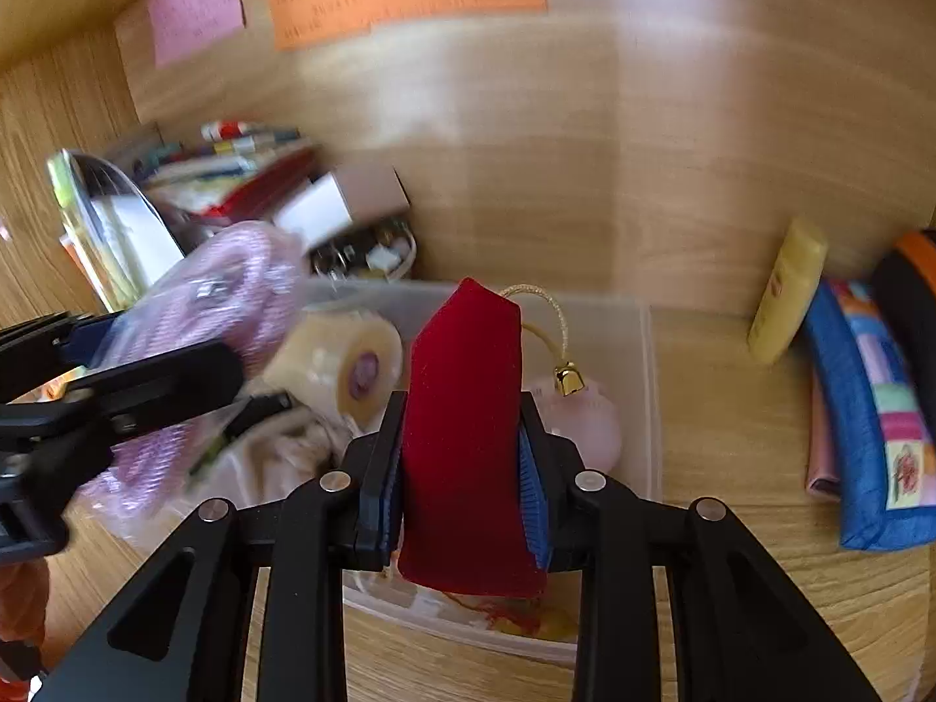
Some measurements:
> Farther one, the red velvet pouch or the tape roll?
tape roll
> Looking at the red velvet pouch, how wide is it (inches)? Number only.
1.3
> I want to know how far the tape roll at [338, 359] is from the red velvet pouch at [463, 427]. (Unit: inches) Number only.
4.5
